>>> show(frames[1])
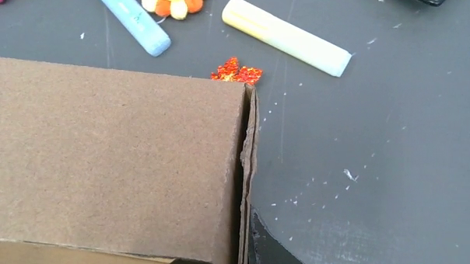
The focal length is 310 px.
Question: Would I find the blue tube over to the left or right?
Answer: Left.

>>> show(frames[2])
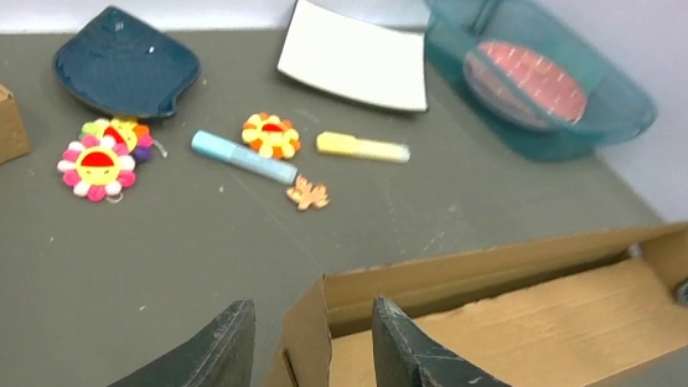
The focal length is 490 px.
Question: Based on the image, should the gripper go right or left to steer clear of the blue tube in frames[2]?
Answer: Right.

